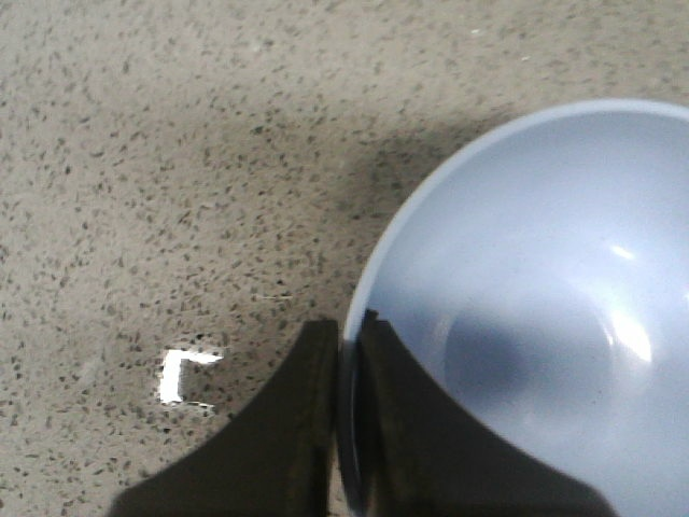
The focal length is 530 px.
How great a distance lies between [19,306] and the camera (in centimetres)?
16.9

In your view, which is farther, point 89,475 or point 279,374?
point 89,475

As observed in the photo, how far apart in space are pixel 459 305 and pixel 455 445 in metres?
0.10

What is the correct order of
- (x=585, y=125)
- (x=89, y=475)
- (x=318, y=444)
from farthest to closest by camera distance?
(x=89, y=475) → (x=585, y=125) → (x=318, y=444)

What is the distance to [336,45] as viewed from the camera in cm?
18.1

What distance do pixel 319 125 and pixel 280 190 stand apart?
0.084 ft

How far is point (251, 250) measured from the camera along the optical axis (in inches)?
6.83

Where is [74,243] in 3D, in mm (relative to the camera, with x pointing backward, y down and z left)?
(-172, 3, 87)

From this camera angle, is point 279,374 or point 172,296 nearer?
point 279,374

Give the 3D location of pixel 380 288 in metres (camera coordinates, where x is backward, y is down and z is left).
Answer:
(-0.144, 0.015, -0.010)

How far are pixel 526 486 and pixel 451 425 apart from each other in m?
0.02

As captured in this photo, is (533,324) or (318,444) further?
(533,324)

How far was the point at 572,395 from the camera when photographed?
16.7 centimetres

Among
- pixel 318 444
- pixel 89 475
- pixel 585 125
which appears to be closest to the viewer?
pixel 318 444

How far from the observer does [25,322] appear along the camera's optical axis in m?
0.17

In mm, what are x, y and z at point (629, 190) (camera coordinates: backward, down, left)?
(-148, -12, -79)

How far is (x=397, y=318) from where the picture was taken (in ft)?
0.50

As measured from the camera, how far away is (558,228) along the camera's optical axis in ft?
0.52

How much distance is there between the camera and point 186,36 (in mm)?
179

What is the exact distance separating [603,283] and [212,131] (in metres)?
0.13

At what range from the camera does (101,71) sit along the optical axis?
6.99 inches

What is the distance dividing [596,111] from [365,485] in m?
0.10
